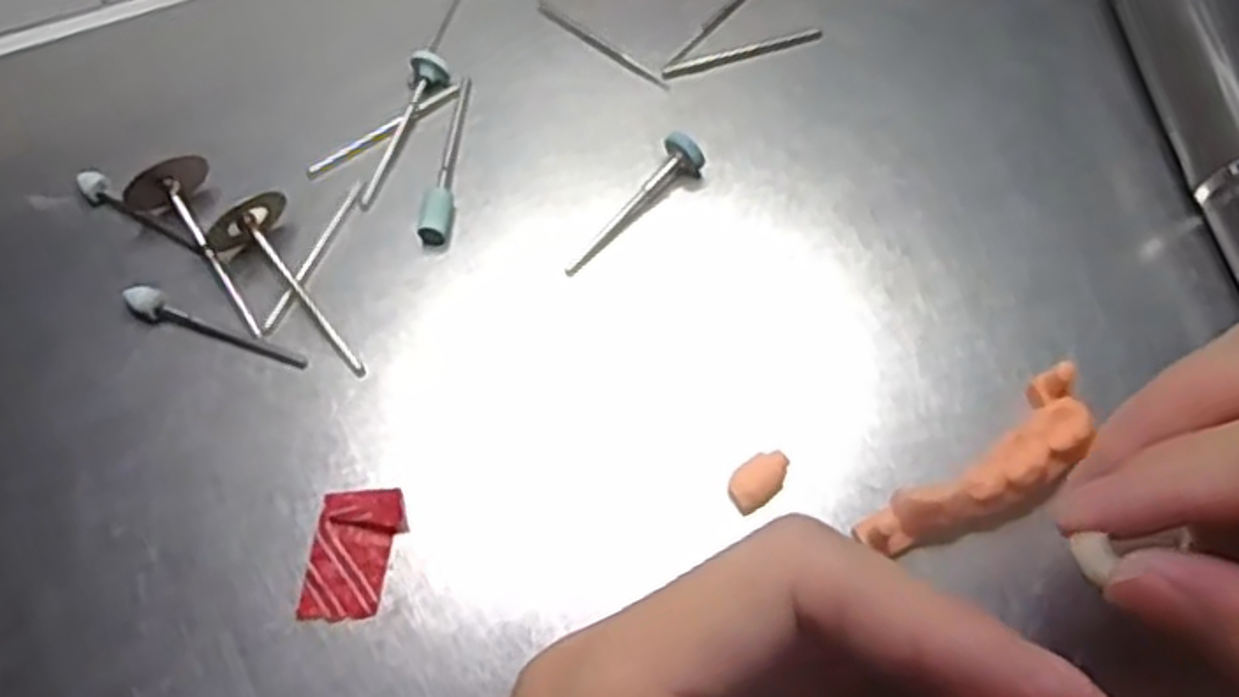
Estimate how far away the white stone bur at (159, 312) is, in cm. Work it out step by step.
Edge pixels: (126, 288), (301, 369)
Physical size ≈ 4.4 cm
Apparent size = sqrt((301 - 126)^2 + (369 - 288)^2) = 193 px
Focal length ≈ 1080 px
Depth = focal length * physical size / apparent size = 1080 * 4.4 / 193 = 24.6 cm
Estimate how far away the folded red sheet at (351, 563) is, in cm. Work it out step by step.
Edge pixels: (372, 489), (335, 622)
Physical size ≈ 2.9 cm
Apparent size = sqrt((372 - 335)^2 + (622 - 489)^2) = 138 px
Depth = focal length * physical size / apparent size = 1080 * 2.9 / 138 = 22.7 cm
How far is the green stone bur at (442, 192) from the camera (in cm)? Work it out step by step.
Edge pixels: (463, 79), (434, 247)
Physical size ≈ 4.2 cm
Apparent size = sqrt((463 - 434)^2 + (247 - 79)^2) = 170 px
Depth = focal length * physical size / apparent size = 1080 * 4.2 / 170 = 26.7 cm
